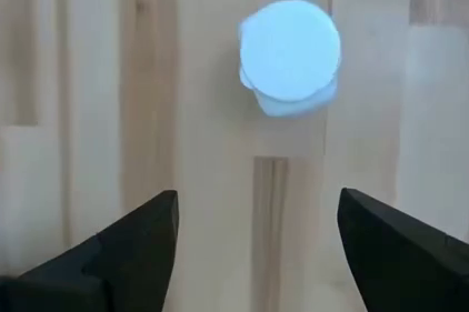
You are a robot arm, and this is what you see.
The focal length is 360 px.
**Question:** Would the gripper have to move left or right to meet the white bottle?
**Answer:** right

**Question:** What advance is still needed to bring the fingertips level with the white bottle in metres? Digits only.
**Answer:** 0.049

